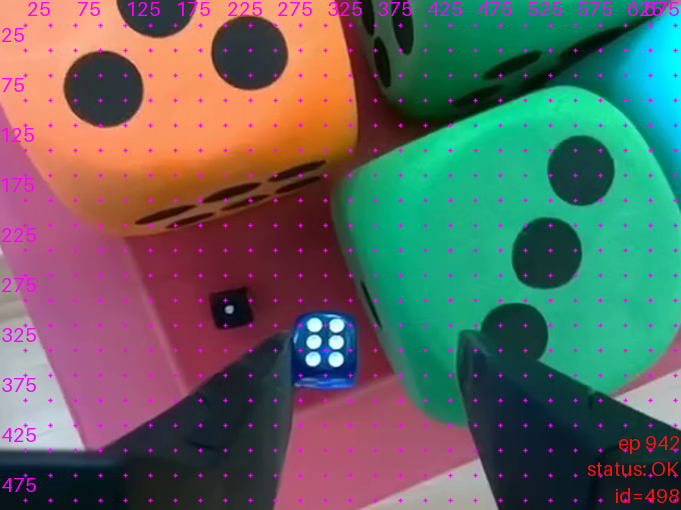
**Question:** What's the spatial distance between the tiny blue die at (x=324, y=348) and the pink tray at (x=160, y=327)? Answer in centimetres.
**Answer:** About 10.2cm.

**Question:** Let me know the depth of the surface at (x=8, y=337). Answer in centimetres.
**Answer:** About 18.2cm.

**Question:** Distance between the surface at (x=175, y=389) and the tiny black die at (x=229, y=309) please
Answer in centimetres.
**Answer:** About 3.9cm.

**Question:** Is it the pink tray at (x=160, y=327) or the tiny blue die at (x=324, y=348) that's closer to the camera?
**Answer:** The tiny blue die.

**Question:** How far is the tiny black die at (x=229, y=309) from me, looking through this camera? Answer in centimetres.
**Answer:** About 18.5cm.

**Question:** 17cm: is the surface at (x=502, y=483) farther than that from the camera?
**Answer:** No.

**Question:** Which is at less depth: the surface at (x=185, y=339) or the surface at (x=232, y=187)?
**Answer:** The surface at (x=232, y=187).

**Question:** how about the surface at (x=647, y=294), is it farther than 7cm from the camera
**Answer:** Yes.

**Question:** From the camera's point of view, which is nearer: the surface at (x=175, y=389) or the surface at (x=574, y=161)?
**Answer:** The surface at (x=574, y=161).

